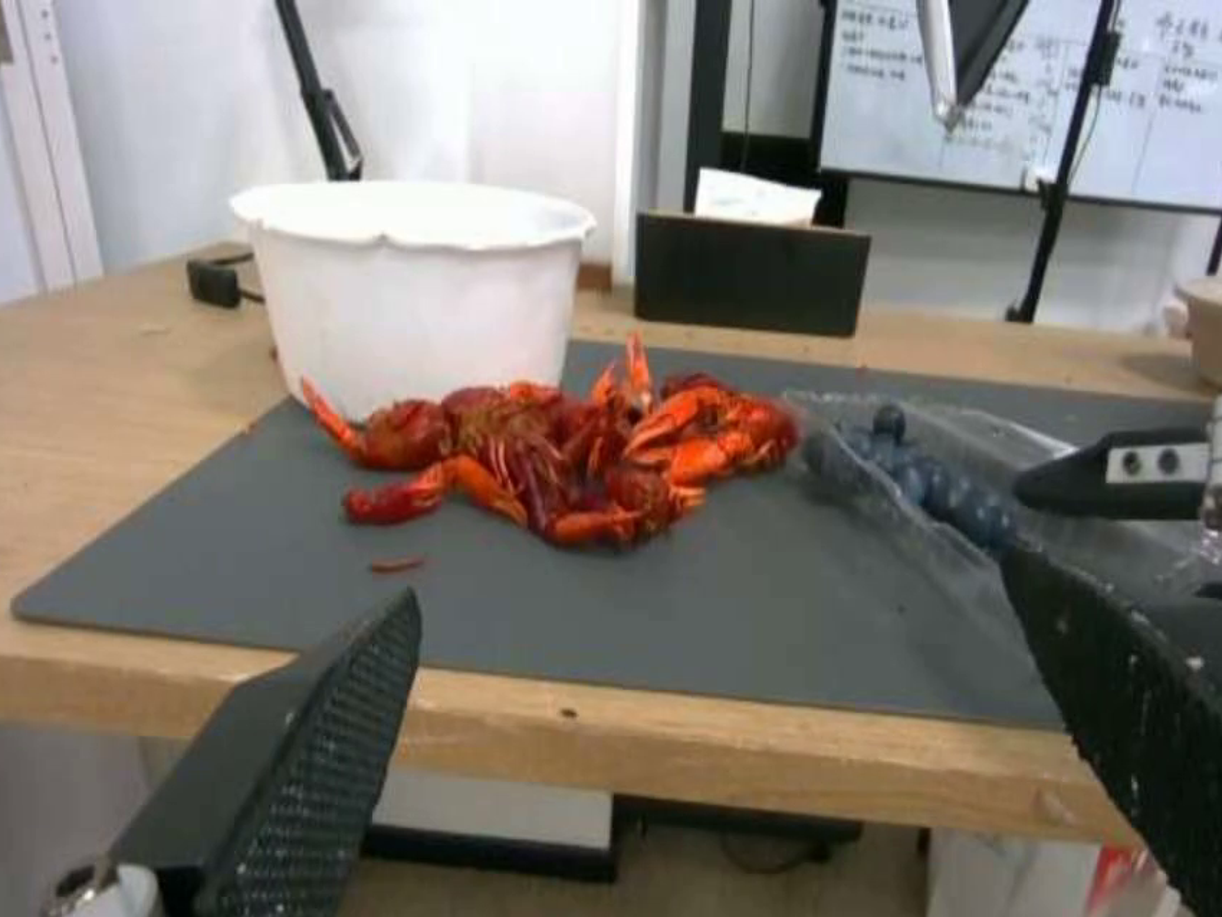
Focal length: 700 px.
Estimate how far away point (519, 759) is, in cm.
25.1
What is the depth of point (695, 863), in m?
1.211
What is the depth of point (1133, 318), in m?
2.974
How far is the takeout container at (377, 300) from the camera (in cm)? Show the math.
True size ≈ 18.5 cm
Opposite edges: (266, 303), (572, 296)
Size in pixels = √((572 - 266)² + (303 - 296)²) = 306 px
Distance from the camera = focal length · true size / size in pixels = 700 · 18.5 / 306 = 42.3 cm
